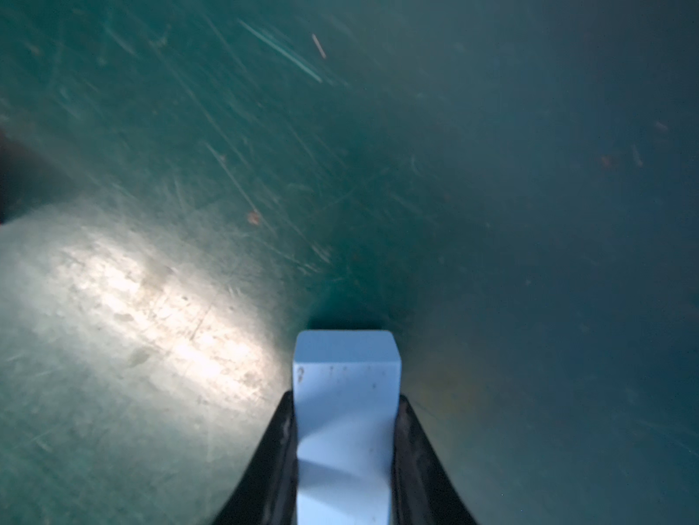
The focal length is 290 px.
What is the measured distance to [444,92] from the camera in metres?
0.08

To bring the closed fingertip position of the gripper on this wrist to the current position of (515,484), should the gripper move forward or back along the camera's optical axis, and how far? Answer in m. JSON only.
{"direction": "forward", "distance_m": 0.018}

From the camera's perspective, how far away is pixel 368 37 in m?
0.08

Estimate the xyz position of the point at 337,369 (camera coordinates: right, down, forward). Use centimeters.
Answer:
(-0.3, 2.6, 7.7)

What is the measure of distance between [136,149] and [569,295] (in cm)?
13.6

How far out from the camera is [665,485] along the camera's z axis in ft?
0.39

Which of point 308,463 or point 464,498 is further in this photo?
point 464,498

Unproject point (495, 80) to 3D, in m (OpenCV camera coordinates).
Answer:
(0.039, -0.046, 0.081)

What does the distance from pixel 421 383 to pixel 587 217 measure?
0.07 metres

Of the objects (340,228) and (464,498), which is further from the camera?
(464,498)

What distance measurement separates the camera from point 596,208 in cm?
9.2

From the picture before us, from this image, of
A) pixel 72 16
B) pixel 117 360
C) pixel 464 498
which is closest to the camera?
pixel 72 16

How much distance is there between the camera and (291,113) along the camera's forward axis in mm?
79

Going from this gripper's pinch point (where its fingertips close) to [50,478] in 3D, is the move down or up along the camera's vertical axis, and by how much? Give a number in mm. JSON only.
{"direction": "down", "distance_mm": 24}

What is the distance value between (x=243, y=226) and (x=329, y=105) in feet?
0.13

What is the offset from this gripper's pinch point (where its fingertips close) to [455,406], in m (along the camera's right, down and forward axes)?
(0.038, -0.003, 0.009)

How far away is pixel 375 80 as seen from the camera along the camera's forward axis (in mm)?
79

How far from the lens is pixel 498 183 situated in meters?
0.09

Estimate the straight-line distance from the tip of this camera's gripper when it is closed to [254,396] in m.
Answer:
0.03

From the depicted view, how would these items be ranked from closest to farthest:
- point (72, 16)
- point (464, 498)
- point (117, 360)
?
point (72, 16) → point (117, 360) → point (464, 498)

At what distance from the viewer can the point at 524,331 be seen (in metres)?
0.10

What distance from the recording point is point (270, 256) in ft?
0.29

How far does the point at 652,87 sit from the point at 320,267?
0.10 meters

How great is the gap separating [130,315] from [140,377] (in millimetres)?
21

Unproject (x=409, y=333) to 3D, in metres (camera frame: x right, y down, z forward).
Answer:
(0.019, 0.021, 0.097)

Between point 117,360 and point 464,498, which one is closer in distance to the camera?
point 117,360

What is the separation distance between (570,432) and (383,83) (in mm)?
125
